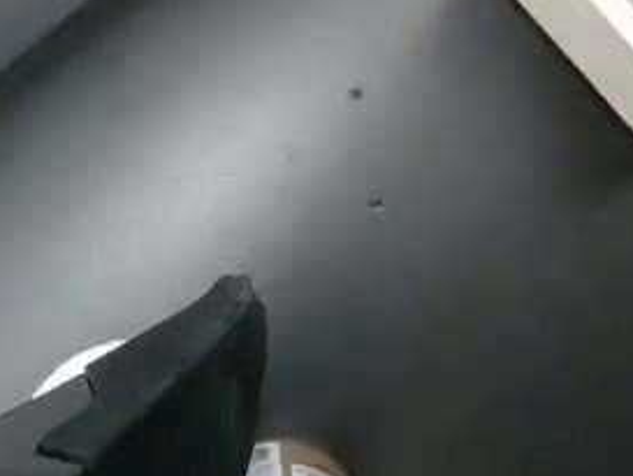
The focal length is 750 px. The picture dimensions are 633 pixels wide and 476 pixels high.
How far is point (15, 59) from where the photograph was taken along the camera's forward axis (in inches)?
11.57

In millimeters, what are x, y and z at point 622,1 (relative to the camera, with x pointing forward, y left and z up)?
(244, -106, 82)

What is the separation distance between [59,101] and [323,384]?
14.8cm

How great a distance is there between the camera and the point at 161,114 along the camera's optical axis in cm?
30.1

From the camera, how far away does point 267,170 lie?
301 millimetres

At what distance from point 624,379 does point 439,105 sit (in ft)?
0.449

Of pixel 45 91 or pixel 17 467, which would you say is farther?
pixel 45 91

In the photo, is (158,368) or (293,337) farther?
(293,337)

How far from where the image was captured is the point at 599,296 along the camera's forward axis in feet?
0.997

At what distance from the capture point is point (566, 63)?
313 millimetres

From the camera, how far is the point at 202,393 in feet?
0.272

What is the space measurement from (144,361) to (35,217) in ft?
0.752

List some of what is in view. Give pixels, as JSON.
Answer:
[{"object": "white-lidded jar", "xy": [73, 365]}]

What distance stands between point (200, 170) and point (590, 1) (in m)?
0.161

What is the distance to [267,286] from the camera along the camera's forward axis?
0.296m

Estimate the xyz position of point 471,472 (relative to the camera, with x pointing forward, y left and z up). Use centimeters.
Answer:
(29.3, -6.1, -9.1)

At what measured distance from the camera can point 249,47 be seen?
1.006 ft

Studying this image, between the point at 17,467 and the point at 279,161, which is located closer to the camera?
the point at 17,467
